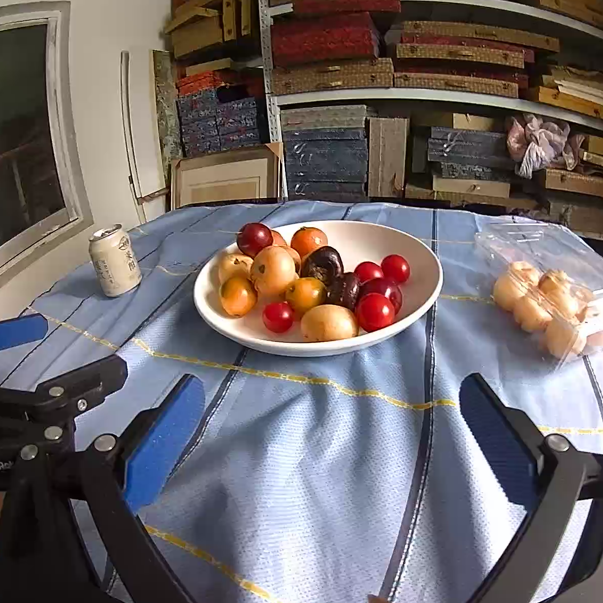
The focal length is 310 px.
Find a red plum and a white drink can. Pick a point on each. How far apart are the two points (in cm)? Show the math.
Red plum: pixel (255, 238), depth: about 32.5 cm
White drink can: pixel (114, 261), depth: about 34.2 cm
Difference across the image: about 20.8 cm
Depth difference = 34.2 - 32.5 = 1.7 cm
Straight-line distance = sqrt(difference across the image^2 + depth difference^2) = sqrt(20.8^2 + 1.7^2) = 20.9 cm
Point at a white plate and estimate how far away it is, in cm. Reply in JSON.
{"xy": [387, 241], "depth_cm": 39.1}
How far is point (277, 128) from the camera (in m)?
1.307
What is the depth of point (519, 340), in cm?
25.3
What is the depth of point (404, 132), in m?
1.208
